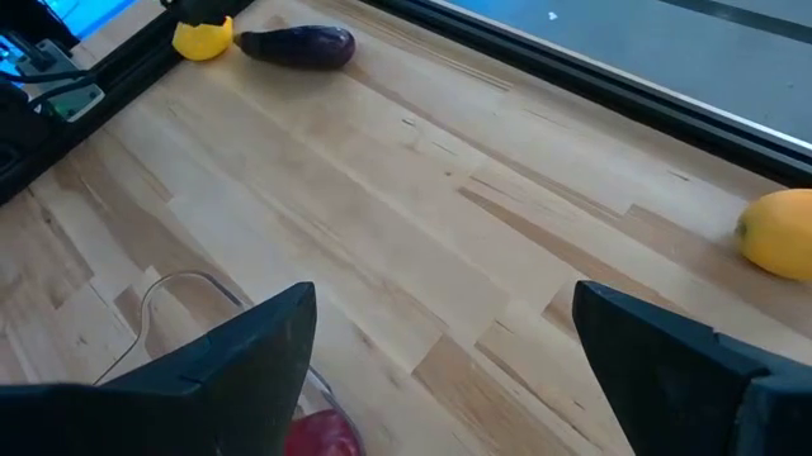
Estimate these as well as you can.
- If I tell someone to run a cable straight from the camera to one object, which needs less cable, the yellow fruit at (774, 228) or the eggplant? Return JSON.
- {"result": "the yellow fruit"}
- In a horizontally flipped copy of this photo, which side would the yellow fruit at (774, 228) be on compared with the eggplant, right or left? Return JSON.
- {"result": "left"}
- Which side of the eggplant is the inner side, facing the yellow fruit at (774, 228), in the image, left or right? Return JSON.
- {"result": "right"}
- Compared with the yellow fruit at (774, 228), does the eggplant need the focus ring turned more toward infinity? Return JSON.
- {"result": "yes"}
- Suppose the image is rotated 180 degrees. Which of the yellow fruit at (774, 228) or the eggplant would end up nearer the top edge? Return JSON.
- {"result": "the yellow fruit"}
